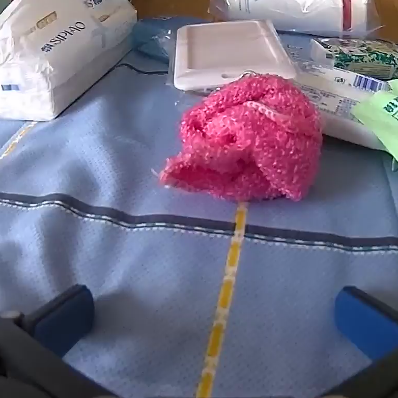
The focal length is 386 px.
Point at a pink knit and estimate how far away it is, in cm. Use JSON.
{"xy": [252, 140], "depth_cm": 16.4}
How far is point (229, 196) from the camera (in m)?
0.188
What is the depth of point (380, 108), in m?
0.219
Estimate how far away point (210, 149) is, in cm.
16.5
